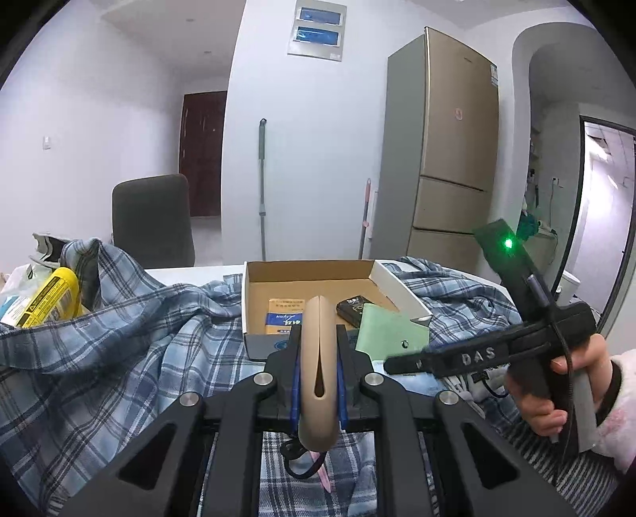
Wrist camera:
1. If you measured from the camera, how much farther would the spot at (334,253) be than the spot at (333,437) (m)? Round it.
The distance from the camera to the spot at (334,253) exceeds that to the spot at (333,437) by 1.51 meters.
2. Need depth of the spot at (189,449) from the camera. In m, please. Round it.
The spot at (189,449) sits 0.04 meters from the camera.
3. What is the depth value of the spot at (304,113) (m)? Round it.
From the lens, the spot at (304,113) is about 1.20 meters away.
